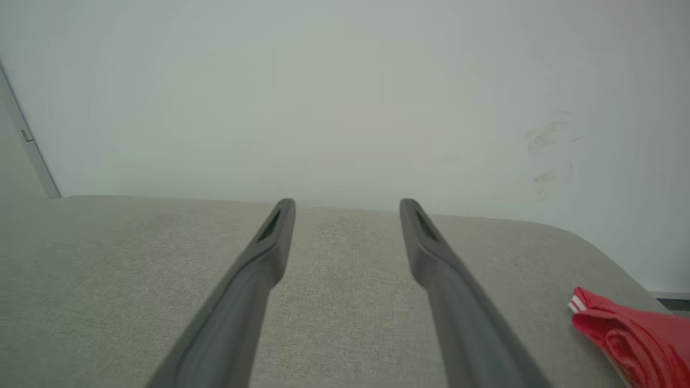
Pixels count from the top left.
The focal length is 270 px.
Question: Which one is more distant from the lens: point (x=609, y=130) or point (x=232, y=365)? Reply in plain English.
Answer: Point (x=609, y=130) is more distant.

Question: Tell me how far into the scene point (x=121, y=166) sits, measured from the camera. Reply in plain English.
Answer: Somewhere near 753 millimetres.

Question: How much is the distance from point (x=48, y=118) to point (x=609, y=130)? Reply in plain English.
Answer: Best guess: 1432 millimetres.

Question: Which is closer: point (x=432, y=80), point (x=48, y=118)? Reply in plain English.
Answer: Point (x=432, y=80).

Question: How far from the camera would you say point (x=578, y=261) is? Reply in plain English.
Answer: Its depth is about 350 millimetres.

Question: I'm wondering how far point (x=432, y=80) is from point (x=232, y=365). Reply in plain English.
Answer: Roughly 587 millimetres in a straight line.

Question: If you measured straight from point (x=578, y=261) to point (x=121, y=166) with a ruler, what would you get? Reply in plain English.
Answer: I'd say 1061 millimetres.

